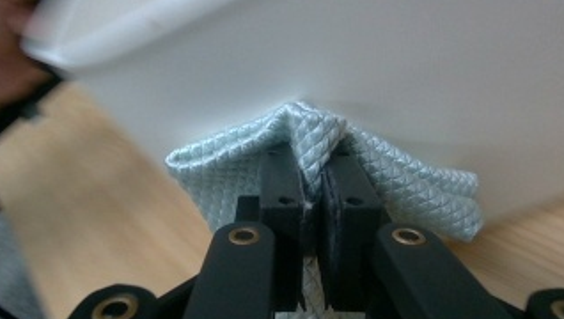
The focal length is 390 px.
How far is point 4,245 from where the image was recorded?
4.652ft

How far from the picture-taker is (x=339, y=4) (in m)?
0.09

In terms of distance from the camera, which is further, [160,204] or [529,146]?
[160,204]

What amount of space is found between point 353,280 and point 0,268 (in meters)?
1.67

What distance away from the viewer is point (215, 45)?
0.09 m

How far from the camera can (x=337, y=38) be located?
0.09 metres

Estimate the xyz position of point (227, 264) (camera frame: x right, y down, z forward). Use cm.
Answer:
(-0.9, 1.8, 6.4)

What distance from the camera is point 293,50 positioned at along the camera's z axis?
0.308 ft

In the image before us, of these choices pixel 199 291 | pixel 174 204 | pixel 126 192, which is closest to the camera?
pixel 199 291

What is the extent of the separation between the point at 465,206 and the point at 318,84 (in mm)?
66

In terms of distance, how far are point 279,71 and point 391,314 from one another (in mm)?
60

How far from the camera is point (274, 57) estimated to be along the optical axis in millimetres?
94

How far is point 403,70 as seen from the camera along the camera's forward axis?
102mm

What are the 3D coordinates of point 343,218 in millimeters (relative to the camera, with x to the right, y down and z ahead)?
(12, 12, 76)

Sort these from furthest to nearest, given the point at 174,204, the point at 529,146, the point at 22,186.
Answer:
the point at 22,186, the point at 174,204, the point at 529,146

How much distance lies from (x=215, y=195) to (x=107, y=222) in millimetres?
203

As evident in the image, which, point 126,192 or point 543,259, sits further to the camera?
point 126,192

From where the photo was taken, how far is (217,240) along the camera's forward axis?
7.0 cm

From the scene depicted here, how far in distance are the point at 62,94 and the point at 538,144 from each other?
492 mm

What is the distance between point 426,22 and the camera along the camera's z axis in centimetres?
9.4

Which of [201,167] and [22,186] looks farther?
[22,186]

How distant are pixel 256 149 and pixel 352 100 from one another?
0.03 m

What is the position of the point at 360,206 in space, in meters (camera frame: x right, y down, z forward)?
(0.015, 0.009, 0.075)
